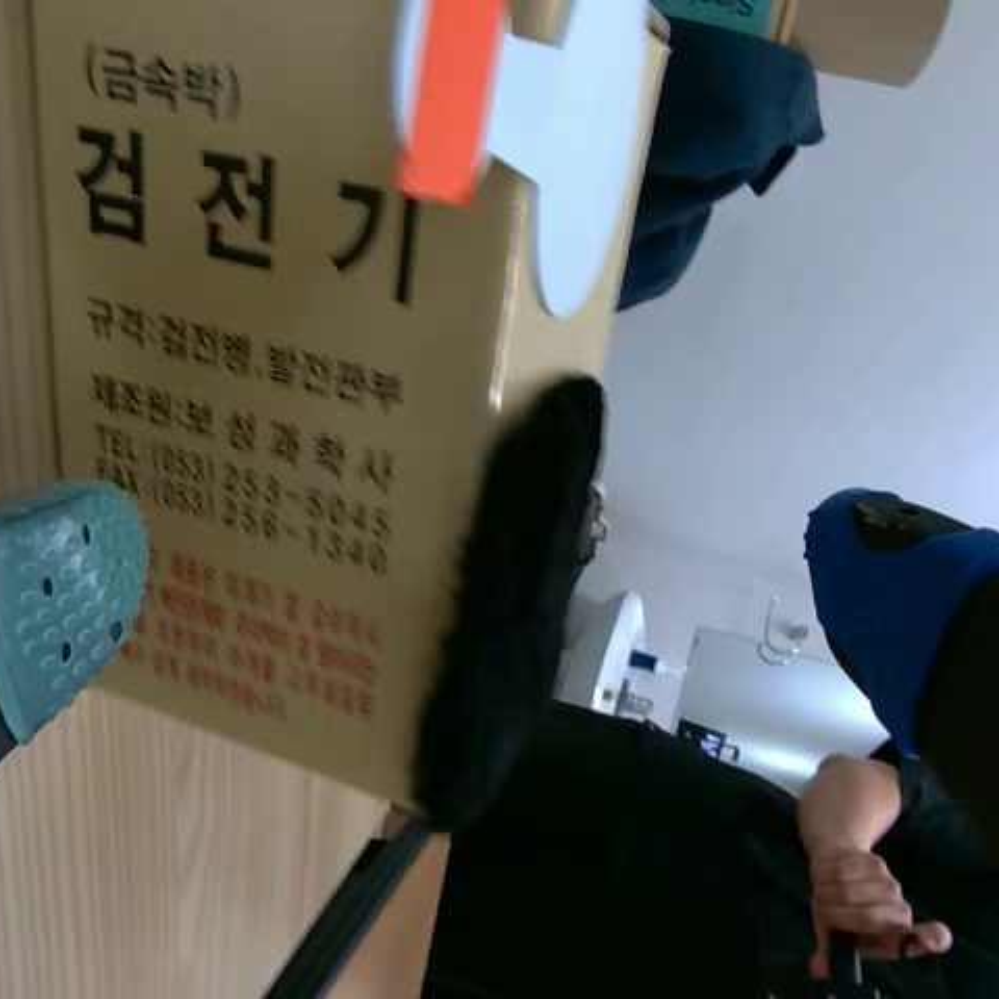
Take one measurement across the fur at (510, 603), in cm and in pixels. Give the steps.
Actual span: about 10.1 cm
Endpoints: (455, 828), (566, 378)
Span in the image = sqrt((566 - 455)^2 + (828 - 378)^2) = 463 px
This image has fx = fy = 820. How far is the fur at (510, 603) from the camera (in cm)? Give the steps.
Distance from the camera = focal length * actual span / span in the image = 820 * 10.1 / 463 = 17.9 cm
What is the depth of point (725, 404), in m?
1.782
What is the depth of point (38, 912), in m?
0.221
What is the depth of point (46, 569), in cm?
8.9
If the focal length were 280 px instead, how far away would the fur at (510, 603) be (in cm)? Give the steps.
Distance from the camera = focal length * actual span / span in the image = 280 * 10.1 / 463 = 6.1 cm
